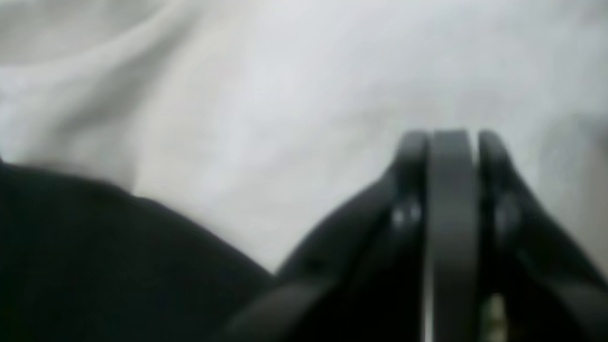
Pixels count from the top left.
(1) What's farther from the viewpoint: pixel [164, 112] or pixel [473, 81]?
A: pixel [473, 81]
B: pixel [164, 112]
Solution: B: pixel [164, 112]
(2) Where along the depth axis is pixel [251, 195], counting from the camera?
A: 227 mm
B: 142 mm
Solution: A: 227 mm
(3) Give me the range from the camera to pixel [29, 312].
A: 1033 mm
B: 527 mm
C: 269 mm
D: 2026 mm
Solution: C: 269 mm
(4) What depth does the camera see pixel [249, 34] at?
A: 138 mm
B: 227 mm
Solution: B: 227 mm
